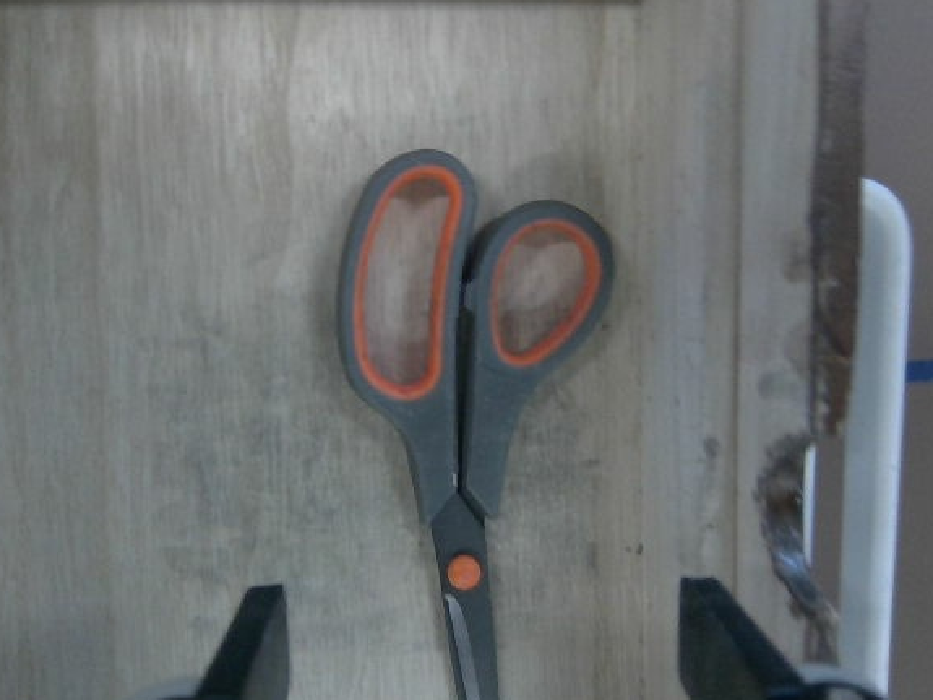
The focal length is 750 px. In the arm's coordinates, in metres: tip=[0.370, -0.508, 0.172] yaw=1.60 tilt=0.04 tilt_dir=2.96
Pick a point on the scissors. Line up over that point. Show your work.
Scissors: at (455, 408)
Going straight down, the gripper lands at: (464, 521)
Error right in the picture: about -0.002 m
Error up in the picture: about 0.033 m
Picture right, in the arm's axes = (cos(yaw), sin(yaw)) = (cos(1.60), sin(1.60)) = (-0.029, 1.000)
Picture up, in the arm's axes = (-sin(yaw), cos(yaw)) = (-1.000, -0.029)
Move = error right * picture right + error up * picture up = -0.002 * (-0.029, 1.000) + 0.033 * (-1.000, -0.029) = (-0.033, -0.003) m
Goal = tip + move = (0.370, -0.508) + (-0.033, -0.003) = (0.337, -0.511) m
Distance to move = sqrt((-0.033)^2 + (-0.003)^2) = 0.033 m
Lined up before the move (within 0.02 m)? 0.033 >= 0.02, so no
